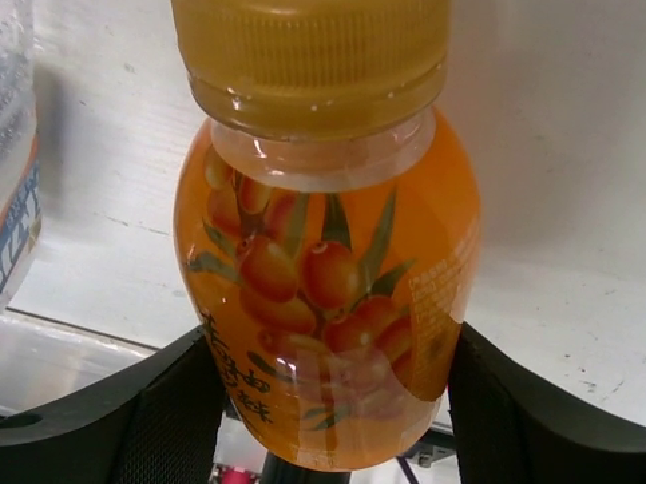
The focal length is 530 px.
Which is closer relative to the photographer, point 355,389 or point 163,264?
point 355,389

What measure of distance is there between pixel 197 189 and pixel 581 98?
0.08m

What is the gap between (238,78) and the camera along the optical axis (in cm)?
7.2

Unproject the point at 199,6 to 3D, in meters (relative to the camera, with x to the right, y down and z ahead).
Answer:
(-0.016, -0.031, 0.070)

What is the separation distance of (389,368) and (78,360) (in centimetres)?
36.6

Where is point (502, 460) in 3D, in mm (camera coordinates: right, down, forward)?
(30, 36, 83)

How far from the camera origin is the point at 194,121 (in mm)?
147

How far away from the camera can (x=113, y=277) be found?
258 mm

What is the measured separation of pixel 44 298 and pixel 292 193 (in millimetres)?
277

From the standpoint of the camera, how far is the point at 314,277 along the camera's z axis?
0.09 metres

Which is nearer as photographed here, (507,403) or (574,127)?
(507,403)

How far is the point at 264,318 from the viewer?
0.09 metres

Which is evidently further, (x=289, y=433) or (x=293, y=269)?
(x=289, y=433)

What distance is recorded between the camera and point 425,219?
0.09m

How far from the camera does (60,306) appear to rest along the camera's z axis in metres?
0.32

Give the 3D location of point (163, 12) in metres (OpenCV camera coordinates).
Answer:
(-0.035, -0.050, 0.119)

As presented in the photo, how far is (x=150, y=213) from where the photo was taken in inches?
7.71

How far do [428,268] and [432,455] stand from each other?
0.36 meters

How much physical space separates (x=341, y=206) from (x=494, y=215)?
7.8 cm

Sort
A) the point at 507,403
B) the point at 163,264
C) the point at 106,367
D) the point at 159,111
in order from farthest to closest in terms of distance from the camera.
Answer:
the point at 106,367 > the point at 163,264 > the point at 159,111 > the point at 507,403

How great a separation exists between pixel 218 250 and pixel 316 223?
19 mm

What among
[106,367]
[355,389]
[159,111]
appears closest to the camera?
[355,389]

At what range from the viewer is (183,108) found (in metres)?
0.14
